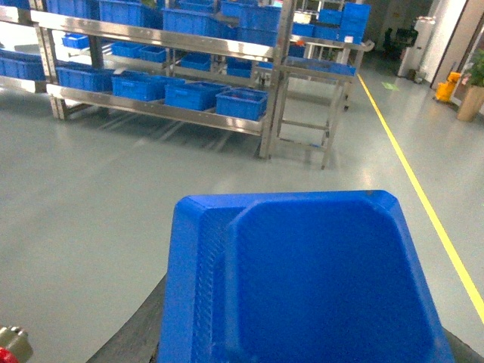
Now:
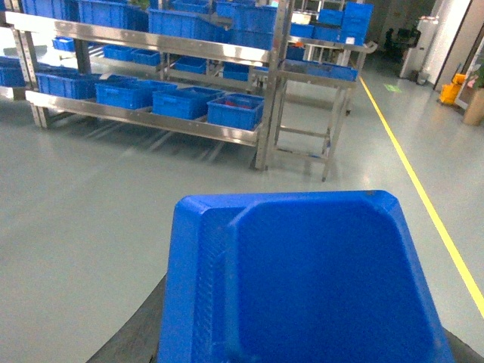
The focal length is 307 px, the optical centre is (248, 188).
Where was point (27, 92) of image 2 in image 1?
[48, 85]
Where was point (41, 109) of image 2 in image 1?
[60, 101]
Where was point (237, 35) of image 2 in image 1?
[243, 32]
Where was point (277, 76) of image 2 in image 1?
[280, 70]
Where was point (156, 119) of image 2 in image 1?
[169, 110]
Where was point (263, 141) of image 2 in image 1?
[267, 131]
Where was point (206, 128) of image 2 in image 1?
[214, 119]
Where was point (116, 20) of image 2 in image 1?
[134, 18]
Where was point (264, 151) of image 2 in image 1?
[268, 141]
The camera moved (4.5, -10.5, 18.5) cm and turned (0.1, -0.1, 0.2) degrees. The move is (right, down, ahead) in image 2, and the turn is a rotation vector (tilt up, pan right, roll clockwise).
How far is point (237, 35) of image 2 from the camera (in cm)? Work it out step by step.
Match in image 1: (243, 32)
Lens distortion: small
Without the rotation = (243, 32) rotated by (-0.1, 0.1, -0.2) degrees = (243, 33)
Parallax in x = 243 - 237 = 6 px, too small to triangulate
Depth: about 233.2 cm
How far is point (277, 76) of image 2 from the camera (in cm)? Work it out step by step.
Match in image 1: (280, 70)
Lens distortion: small
Without the rotation = (280, 70) rotated by (-0.1, 0.1, -0.2) degrees = (280, 70)
Parallax in y = 70 - 76 = -6 px, too small to triangulate
Depth: about 208.2 cm
